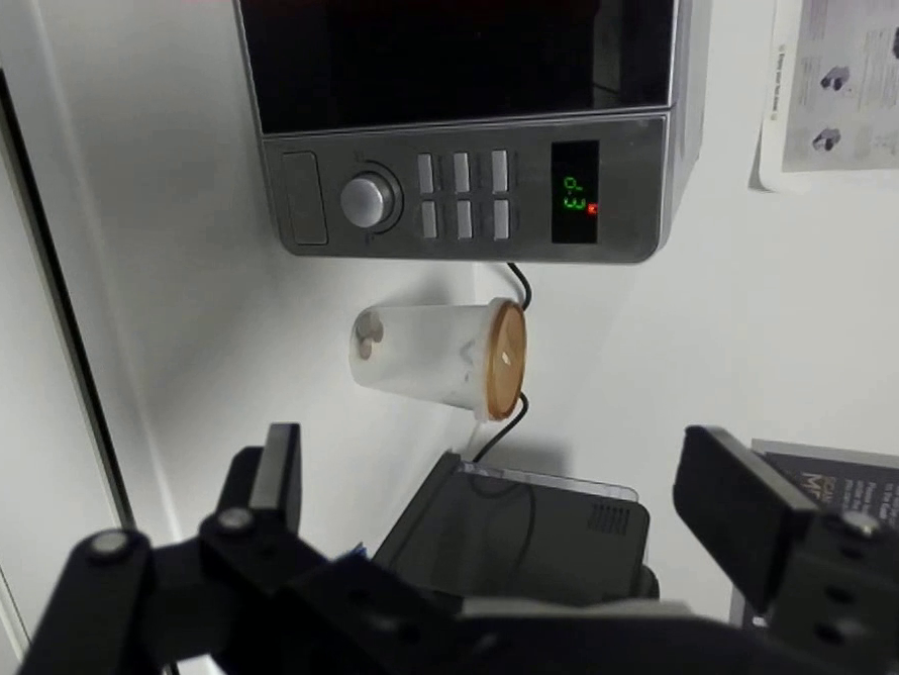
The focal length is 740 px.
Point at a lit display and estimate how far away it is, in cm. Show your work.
Location: (575, 192)
Opposite edges: (575, 140), (575, 244)
Apparent size = 244 − 140 = 104 px
Physical size ≈ 5.2 cm
Distance = focal length × physical size ÷ apparent size = 740 × 5.2 ÷ 104 = 37.0 cm
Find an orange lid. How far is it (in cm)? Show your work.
Location: (508, 360)
Opposite edges: (501, 418), (510, 301)
Apparent size = √((510 − 501)² + (418 − 301)²) = 117 px
Physical size ≈ 9.0 cm
Distance = focal length × physical size ÷ apparent size = 740 × 9.0 ÷ 117 = 56.9 cm
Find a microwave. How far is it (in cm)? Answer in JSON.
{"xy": [459, 70], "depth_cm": 37.8}
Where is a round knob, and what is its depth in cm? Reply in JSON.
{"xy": [369, 201], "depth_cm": 42.1}
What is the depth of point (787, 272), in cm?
71.4
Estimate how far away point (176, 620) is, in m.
0.112
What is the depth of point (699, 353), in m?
0.784
